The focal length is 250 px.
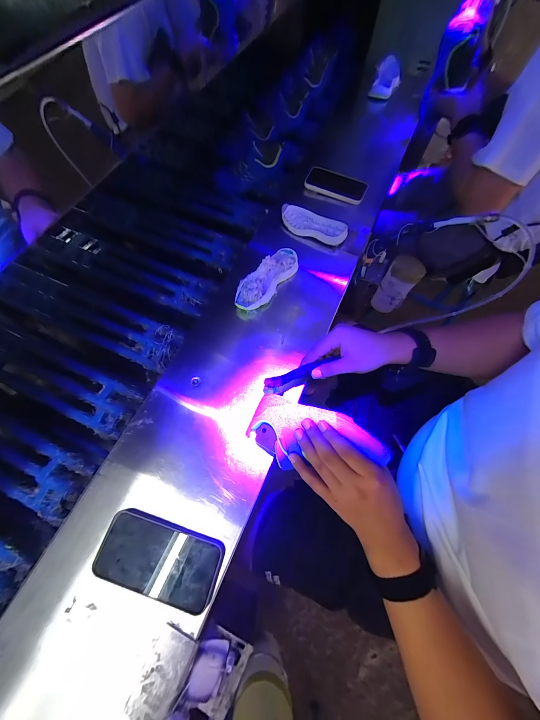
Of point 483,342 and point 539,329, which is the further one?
point 483,342

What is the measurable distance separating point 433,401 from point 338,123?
98.5 centimetres

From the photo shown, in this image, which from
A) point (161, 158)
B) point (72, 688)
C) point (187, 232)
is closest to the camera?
point (72, 688)

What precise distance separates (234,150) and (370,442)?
82.4 centimetres

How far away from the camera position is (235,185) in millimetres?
707

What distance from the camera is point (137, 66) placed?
0.689m

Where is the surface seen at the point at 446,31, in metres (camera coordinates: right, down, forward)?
(0.358, -0.666, 0.514)

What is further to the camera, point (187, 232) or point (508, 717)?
point (187, 232)

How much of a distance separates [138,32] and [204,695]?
4.373ft

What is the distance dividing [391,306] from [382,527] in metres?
0.515

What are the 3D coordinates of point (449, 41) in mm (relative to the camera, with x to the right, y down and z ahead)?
(375, -663, 529)

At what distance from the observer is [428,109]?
657 millimetres

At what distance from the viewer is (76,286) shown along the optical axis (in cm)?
58.6

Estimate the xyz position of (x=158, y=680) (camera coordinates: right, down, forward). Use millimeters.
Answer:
(-135, 388, 307)

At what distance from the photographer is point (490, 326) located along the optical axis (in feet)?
1.293

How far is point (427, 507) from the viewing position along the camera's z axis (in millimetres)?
347

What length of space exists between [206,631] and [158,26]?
4.249ft

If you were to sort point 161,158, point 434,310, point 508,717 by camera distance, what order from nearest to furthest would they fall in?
1. point 508,717
2. point 161,158
3. point 434,310

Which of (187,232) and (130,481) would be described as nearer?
(130,481)

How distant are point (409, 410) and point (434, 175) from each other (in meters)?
0.763

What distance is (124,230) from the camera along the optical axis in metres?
0.669

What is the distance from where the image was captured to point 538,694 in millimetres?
185

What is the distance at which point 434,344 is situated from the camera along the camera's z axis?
0.398 meters
